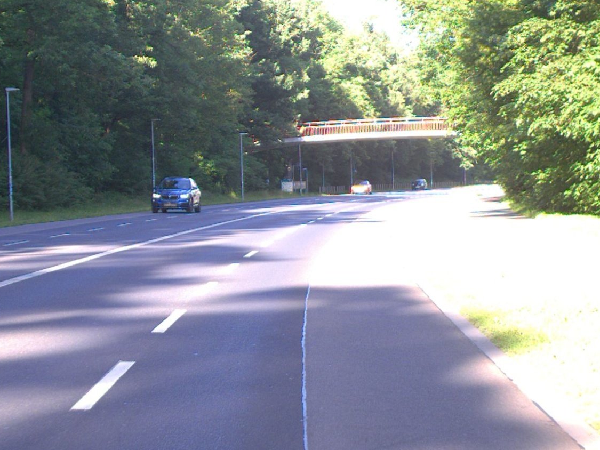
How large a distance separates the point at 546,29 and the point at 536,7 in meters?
8.92

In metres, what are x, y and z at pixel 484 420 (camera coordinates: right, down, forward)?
(1.22, 1.29, 12.11)

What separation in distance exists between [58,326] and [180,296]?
523 cm

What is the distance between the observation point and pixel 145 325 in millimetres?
19085

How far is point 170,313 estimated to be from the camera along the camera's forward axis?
20.8 meters

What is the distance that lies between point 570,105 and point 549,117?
1063mm

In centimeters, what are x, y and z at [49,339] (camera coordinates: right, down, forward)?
(-238, 108, 1742)

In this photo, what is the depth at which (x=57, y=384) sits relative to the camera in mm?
13726

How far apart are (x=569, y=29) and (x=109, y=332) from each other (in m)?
34.2

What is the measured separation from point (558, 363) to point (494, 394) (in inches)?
85.4

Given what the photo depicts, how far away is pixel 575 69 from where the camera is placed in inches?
1838

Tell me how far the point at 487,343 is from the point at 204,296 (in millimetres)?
7138

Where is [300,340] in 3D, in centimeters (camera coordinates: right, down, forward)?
(0, 111, 1761)

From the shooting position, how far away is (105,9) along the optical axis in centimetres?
7899

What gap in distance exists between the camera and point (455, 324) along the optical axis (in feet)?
65.6

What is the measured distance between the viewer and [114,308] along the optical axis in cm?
2161

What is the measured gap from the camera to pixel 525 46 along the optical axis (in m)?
51.9

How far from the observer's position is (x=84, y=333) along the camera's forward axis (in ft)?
59.9
